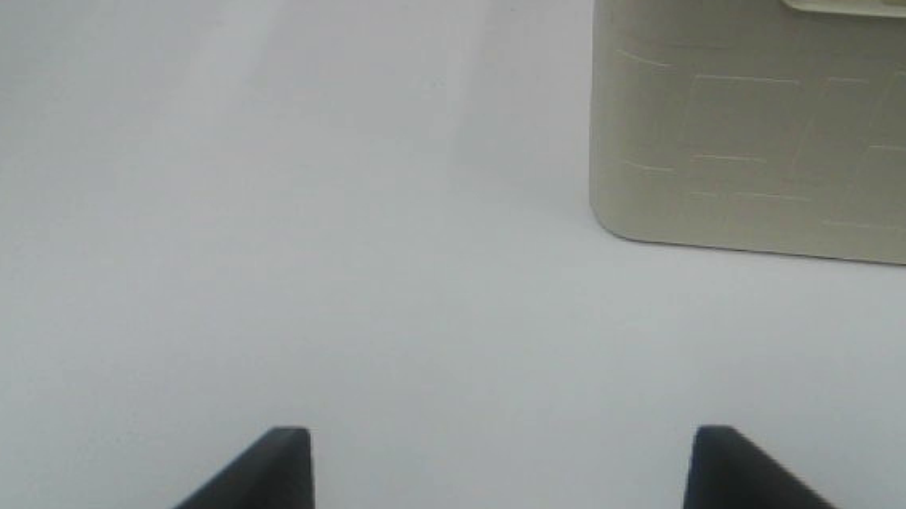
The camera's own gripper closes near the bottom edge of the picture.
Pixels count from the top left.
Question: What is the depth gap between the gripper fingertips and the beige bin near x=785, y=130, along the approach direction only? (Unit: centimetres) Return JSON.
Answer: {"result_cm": 28.8}

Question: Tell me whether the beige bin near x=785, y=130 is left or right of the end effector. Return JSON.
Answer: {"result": "right"}

